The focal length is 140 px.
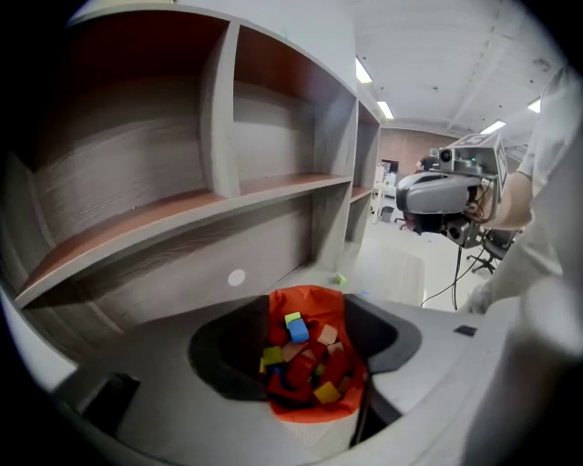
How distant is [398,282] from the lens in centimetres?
42.7

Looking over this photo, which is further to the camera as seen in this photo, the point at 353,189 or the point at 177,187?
the point at 353,189

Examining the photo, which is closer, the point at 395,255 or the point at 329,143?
the point at 329,143

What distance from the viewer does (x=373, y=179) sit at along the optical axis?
1.654 ft

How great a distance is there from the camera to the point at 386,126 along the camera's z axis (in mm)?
3260

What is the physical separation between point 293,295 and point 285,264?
0.823ft

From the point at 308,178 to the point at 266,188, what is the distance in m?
0.12

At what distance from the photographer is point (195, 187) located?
0.642ft

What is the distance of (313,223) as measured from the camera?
47.6 centimetres

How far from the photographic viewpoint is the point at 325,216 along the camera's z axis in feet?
1.41

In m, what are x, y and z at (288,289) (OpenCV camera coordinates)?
(-0.014, 0.094, 0.204)

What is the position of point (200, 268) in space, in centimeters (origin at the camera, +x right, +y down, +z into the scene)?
(-19.8, 7.8, 24.3)

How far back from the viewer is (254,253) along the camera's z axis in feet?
1.12

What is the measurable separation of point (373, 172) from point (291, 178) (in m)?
0.42

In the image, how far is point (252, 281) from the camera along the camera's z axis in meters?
0.36

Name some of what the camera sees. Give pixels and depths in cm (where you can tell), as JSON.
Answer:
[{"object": "blue block", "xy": [297, 330], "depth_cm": 20.4}, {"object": "bowl", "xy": [310, 300], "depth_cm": 21.1}, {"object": "yellow block", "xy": [326, 392]}]

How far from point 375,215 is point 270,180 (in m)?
2.65

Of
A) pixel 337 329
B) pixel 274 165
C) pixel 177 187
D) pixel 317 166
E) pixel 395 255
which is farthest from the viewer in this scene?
pixel 395 255
